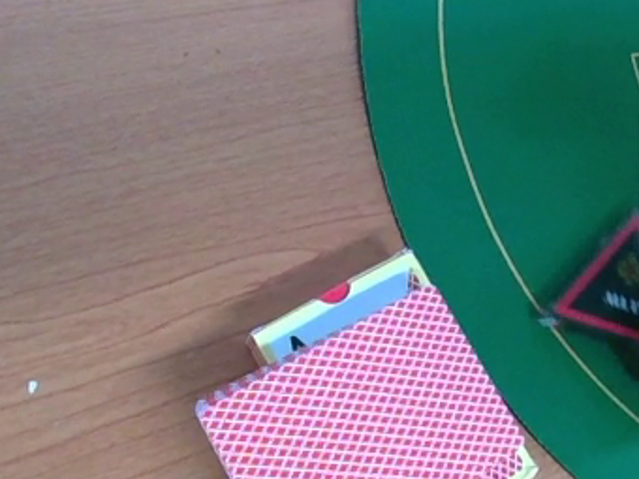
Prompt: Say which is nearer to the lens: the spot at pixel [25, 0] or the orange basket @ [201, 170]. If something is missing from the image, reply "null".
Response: null

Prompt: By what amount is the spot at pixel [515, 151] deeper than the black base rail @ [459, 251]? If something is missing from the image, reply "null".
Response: null

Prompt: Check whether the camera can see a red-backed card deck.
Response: Yes

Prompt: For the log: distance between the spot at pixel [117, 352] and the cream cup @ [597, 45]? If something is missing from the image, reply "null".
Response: null

